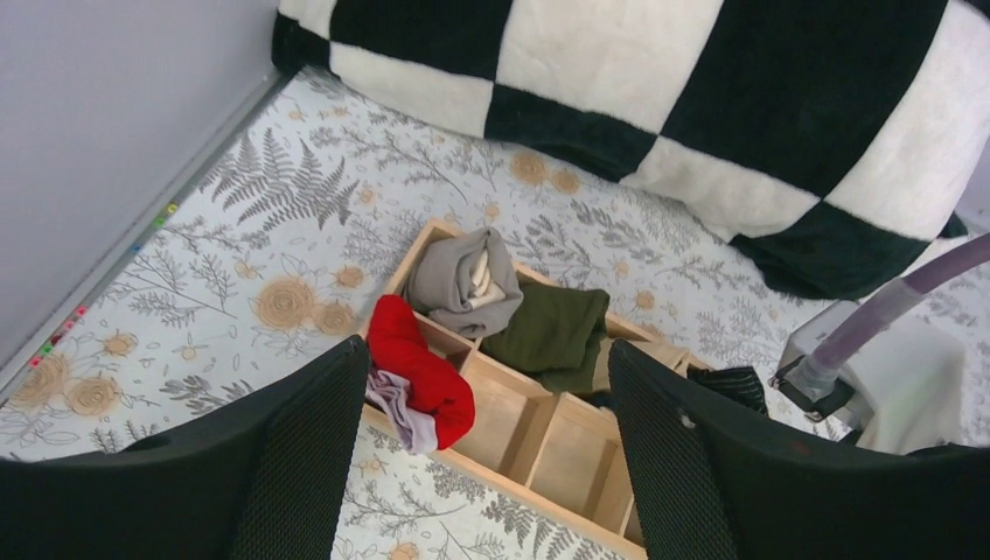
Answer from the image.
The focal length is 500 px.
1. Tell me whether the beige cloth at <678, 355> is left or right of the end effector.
Right.
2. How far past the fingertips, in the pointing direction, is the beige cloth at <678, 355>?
Approximately 12.0 cm.
